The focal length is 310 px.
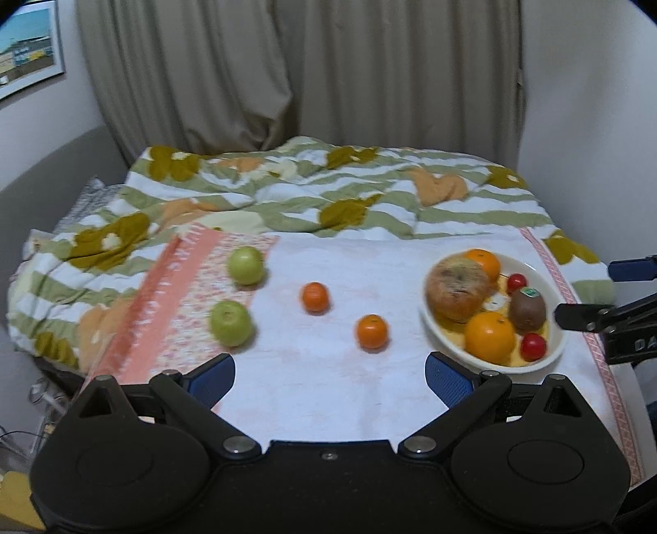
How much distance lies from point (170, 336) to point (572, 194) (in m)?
1.29

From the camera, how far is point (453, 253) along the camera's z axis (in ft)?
1.30

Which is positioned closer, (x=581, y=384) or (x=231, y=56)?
(x=581, y=384)

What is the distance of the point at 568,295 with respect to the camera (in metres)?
0.36

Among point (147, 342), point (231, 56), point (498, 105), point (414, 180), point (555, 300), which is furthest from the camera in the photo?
point (498, 105)

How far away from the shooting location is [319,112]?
1326 mm

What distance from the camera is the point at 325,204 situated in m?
0.93

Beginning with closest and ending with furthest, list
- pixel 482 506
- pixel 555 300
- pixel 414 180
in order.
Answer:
pixel 482 506 → pixel 555 300 → pixel 414 180

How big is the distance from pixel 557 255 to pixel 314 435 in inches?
25.77

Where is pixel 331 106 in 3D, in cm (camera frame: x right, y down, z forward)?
(0.9, -87.6, 131.0)

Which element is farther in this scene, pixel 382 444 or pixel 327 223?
pixel 327 223

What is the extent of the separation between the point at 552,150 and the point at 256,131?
1355mm

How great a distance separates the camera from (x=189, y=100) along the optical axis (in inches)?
46.38

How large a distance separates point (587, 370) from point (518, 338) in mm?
112

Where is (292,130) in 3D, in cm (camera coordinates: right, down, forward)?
(-18.6, -78.0, 139.3)

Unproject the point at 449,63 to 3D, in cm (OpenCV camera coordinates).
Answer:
(55.5, -103.9, 107.0)

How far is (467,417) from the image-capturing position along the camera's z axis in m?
0.07

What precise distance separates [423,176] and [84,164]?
1567 millimetres

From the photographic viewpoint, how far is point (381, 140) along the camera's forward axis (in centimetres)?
142.5

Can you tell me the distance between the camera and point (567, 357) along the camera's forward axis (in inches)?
11.49

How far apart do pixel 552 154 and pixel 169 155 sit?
157.8 cm

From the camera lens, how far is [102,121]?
118.2 cm

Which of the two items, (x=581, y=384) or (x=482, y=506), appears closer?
(x=482, y=506)
